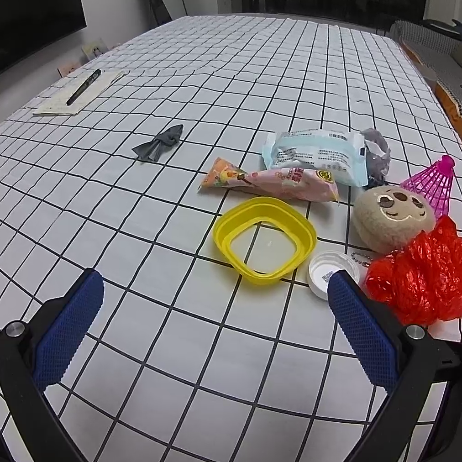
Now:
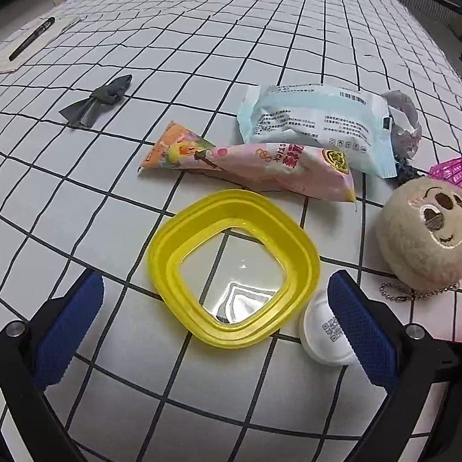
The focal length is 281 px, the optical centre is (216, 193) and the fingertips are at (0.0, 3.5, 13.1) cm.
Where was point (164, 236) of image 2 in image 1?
[220, 224]
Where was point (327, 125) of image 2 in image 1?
[320, 156]
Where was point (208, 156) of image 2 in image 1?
[246, 177]
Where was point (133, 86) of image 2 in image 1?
[184, 133]
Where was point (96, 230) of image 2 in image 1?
[170, 226]
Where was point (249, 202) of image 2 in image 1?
[272, 205]
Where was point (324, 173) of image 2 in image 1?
[317, 184]
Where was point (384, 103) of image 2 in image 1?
[362, 138]
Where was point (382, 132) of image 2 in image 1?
[359, 158]
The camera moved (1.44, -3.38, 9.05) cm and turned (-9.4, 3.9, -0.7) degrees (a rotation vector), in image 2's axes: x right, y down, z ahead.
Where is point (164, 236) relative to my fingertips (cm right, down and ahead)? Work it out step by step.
In image 1: (220, 224)
Lens distortion: small
Corrected for the turn = (220, 224) rotated by (9.4, -3.9, 0.7) degrees = (201, 178)
Parallax in y = 178 - 236 = -58 px
Pixels from centre = 178 - 193 = -15 px
Depth = (focal length * move down - pixels from centre * move ahead) / parallax = (281 * (-3.38) - (-15) * 9.05) / (-58) = (-949.78 - (-135.75)) / (-58) = -814.03 / (-58) = 14.0 cm
Right of the camera = (x - centre x) * depth / focal length = (164 - 216) * 14.0 / 281 = -2.6 cm
Down from the camera = (y - centre y) * depth / focal length = (236 - 193) * 14.0 / 281 = 2.1 cm
From the fingertips = (right, down, depth) - fingertips = (-2.6, 2.1, 14.0) - (0.0, 3.5, 13.1) = (-2.6, -1.4, 0.9) cm
Between the fingers? maybe
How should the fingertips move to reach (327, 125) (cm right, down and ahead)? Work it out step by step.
In image 1: (320, 156)
Lens distortion: significant, but it mostly cancels in the depth
Corrected for the turn = (320, 156) rotated by (9.4, -3.9, 0.7) degrees = (303, 110)
Parallax in x = 303 - 327 = -24 px
Pixels from centre = 303 - 216 = 87 px
Depth = (focal length * move right - pixels from centre * move ahead) / parallax = (281 * 1.44 - 87 * 9.05) / (-24) = (404.64 - 787.35) / (-24) = -382.71 / (-24) = 15.9 cm
Right of the camera ≈ 6.8 cm
Down from the camera ≈ -4.1 cm
From the fingertips = (right, down, depth) - fingertips = (6.8, -4.1, 15.9) - (0.0, 3.5, 13.1) = (6.8, -7.6, 2.8) cm
Between the fingers? no
